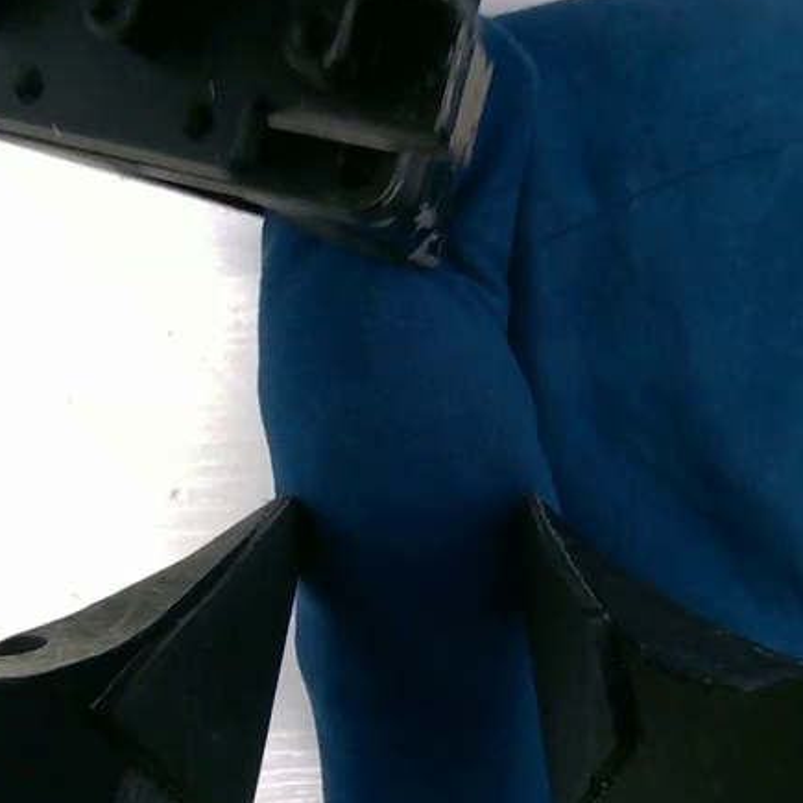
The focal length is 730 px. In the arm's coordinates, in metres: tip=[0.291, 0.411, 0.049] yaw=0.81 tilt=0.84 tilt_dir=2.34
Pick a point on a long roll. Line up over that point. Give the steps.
Long roll: pixel (410, 416)
Spot straight below the gripper: (408, 520)
Error right in the image: about 0.001 m
Error up in the image: about 0.021 m
Image right, in the arm's axes = (cos(yaw), sin(yaw)) = (cos(0.81), sin(0.81)) = (0.689, 0.724)
Image up, in the arm's axes = (-sin(yaw), cos(yaw)) = (-0.724, 0.689)
Move = error right * image right + error up * image up = 0.001 * (0.689, 0.724) + 0.021 * (-0.724, 0.689) = (-0.015, 0.015) m
Target = tip + move = (0.291, 0.411) + (-0.015, 0.015) = (0.276, 0.426) m
Length of the move = sqrt((-0.015)^2 + 0.015^2) = 0.021 m
Lined up already (within 0.02 m)? 0.021 >= 0.02, so no
